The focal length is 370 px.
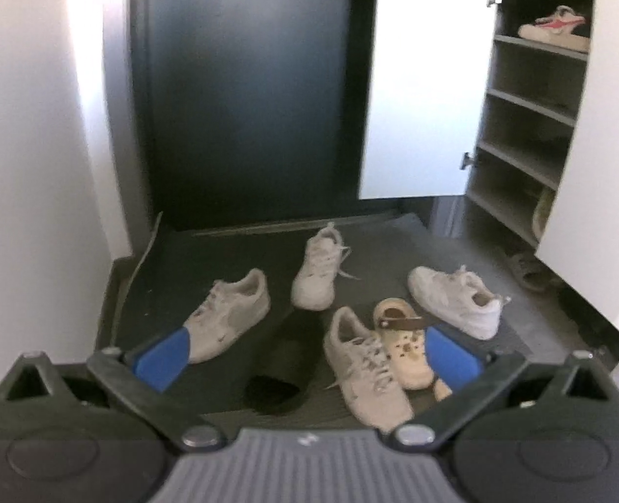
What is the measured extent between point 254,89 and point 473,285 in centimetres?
82.1

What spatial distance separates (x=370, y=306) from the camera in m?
0.936

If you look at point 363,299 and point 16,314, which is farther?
point 363,299

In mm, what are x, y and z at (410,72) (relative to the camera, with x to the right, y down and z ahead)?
(275, -484, 884)

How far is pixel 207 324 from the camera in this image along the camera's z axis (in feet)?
2.474

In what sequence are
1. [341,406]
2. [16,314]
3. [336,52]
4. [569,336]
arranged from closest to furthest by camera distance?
1. [16,314]
2. [341,406]
3. [569,336]
4. [336,52]

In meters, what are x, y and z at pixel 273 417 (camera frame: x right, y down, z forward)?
(-0.069, 0.318, 0.646)

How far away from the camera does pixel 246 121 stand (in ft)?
3.444

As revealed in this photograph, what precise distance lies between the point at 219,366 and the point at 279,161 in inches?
26.74

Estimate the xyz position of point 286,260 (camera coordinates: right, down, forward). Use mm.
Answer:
(-69, 26, 1090)

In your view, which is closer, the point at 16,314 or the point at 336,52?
the point at 16,314

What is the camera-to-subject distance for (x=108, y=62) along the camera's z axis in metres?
0.664

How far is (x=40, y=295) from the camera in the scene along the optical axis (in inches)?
18.50

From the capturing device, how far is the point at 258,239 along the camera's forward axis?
46.19 inches

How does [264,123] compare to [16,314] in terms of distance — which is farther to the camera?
[264,123]

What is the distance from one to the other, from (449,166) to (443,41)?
1.310 feet

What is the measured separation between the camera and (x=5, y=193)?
1.230ft

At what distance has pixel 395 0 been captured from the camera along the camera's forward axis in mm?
763

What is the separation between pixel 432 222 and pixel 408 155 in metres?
0.297

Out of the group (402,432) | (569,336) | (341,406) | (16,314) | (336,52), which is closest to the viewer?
(402,432)

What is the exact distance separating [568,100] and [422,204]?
666 millimetres

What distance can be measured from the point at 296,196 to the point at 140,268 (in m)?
0.572

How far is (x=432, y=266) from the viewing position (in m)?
1.097
